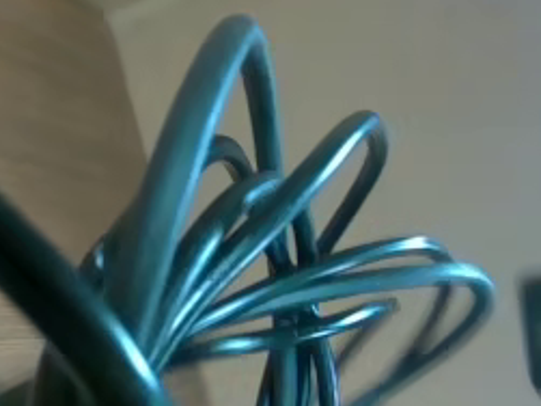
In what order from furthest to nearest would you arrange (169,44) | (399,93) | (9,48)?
(169,44)
(399,93)
(9,48)

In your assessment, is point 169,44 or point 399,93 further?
point 169,44

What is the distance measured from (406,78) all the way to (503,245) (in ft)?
0.682

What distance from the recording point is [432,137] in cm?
83.3

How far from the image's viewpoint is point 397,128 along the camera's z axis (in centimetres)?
84.4

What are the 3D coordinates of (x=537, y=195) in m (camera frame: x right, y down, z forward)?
(0.266, -0.008, 0.800)

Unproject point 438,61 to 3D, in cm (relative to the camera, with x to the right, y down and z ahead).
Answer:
(18.0, -15.8, 83.7)

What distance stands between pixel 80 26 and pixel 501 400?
638 millimetres

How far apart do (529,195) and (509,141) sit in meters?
0.060

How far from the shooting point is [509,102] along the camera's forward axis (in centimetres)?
81.5

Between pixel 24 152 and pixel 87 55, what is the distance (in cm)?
24.2

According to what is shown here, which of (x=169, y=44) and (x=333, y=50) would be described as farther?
(x=169, y=44)

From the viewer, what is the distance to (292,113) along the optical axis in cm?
87.9

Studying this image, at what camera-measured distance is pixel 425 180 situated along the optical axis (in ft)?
2.727

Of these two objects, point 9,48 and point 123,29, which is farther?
point 123,29

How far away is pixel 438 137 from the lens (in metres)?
0.831

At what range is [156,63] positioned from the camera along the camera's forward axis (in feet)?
3.081

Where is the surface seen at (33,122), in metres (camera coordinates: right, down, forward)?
(-0.243, -0.084, 0.689)

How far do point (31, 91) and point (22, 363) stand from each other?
0.294 metres

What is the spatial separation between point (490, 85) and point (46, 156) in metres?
0.482

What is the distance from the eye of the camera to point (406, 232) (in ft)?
2.733

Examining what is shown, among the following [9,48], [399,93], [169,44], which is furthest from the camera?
[169,44]

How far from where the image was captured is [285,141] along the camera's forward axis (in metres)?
0.874
